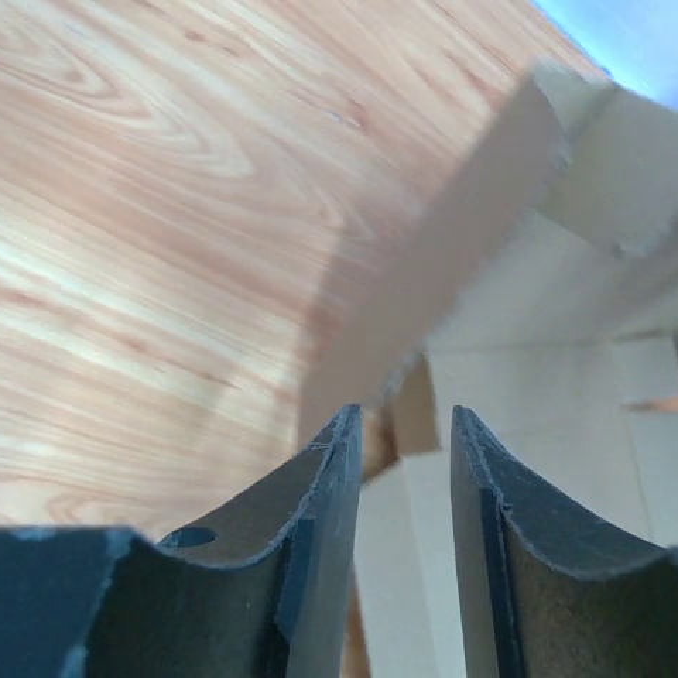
what's the forward distance to the cardboard @ (626,324) from the fingertips along the approach axis
Give it in mm.
=> 236 mm
Should the end effector go left or right so it's aligned with the cardboard @ (626,324)?
=> Right
